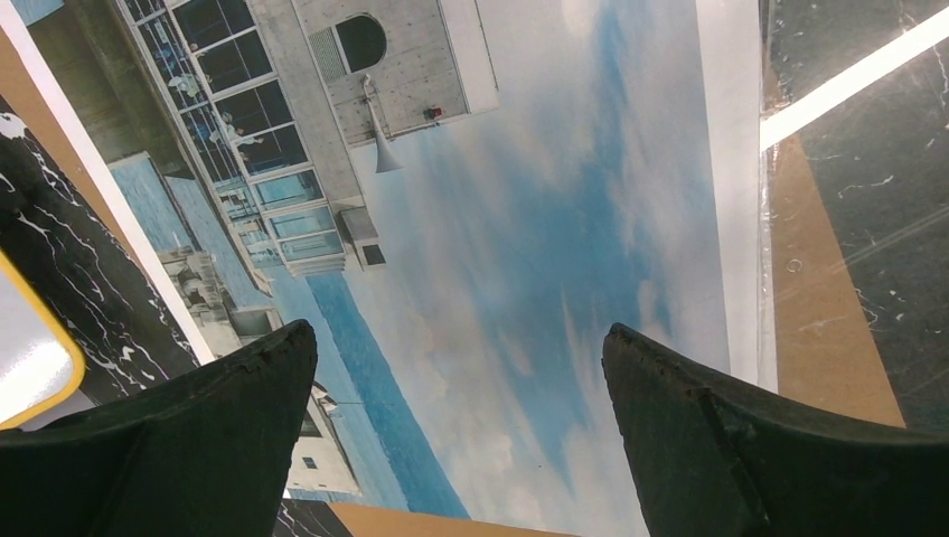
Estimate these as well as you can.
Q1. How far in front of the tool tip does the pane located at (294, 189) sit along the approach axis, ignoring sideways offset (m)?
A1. 0.08 meters.

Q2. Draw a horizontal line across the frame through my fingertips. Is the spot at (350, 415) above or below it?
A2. Below.

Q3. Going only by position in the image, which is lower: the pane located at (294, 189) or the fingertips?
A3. The fingertips.

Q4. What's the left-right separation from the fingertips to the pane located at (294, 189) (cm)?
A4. 7 centimeters left.

